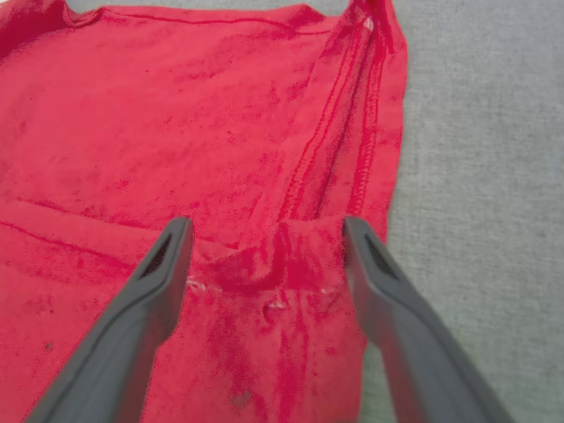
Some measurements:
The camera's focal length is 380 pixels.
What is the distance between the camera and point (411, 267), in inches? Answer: 5.5in
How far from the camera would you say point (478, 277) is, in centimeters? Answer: 13.7cm
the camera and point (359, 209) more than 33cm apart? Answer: no
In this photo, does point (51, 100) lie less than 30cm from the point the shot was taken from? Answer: yes
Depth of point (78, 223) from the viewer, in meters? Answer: 0.152m
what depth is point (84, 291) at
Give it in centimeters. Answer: 14.1cm
